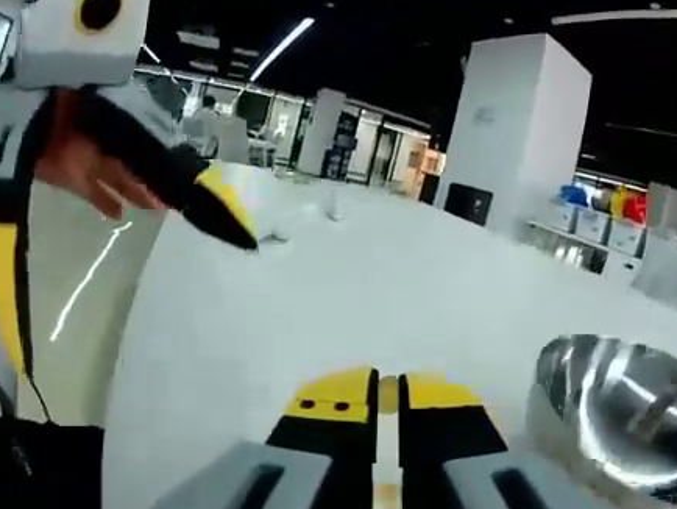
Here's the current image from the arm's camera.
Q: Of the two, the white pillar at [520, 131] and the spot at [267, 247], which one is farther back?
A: the white pillar at [520, 131]
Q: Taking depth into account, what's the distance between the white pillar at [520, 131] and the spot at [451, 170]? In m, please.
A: about 0.901 metres
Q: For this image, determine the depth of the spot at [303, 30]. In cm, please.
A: about 395.2 centimetres
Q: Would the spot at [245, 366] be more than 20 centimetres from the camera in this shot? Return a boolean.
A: true
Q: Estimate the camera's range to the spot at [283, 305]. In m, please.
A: about 0.374 metres
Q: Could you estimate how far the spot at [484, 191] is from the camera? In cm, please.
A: about 264.7 centimetres
